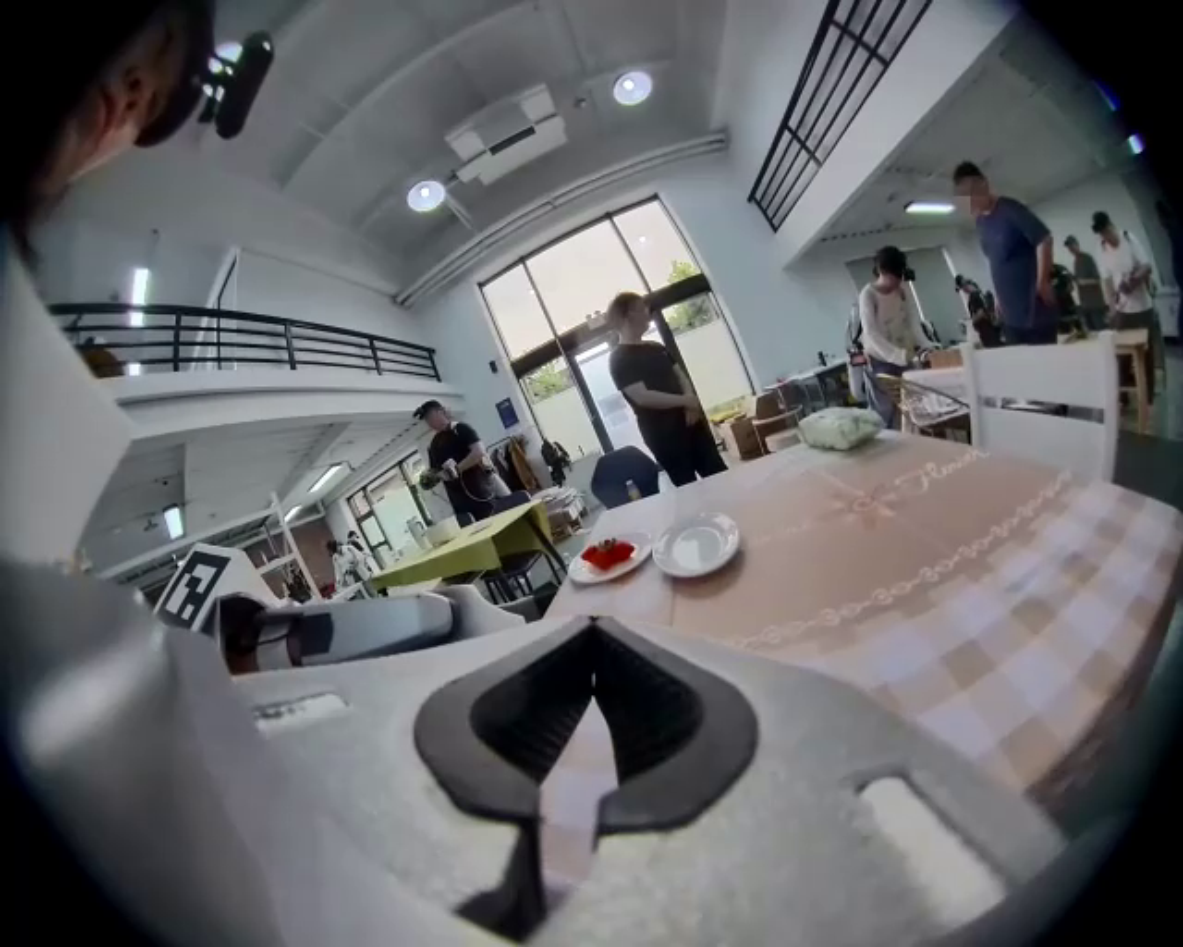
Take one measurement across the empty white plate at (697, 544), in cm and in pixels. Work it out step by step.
True span: about 11.8 cm
Edges: (655, 560), (738, 533)
Span in pixels = sqrt((738 - 655)^2 + (560 - 533)^2) = 87 px
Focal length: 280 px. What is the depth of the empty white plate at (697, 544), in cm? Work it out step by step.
Distance = focal length * true span / span in pixels = 280 * 11.8 / 87 = 38.0 cm
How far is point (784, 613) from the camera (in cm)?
20.3
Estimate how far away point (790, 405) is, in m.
3.047
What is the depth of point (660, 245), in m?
3.784
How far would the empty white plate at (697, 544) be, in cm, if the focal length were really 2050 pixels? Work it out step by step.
Distance = focal length * true span / span in pixels = 2050 * 11.8 / 87 = 278.0 cm
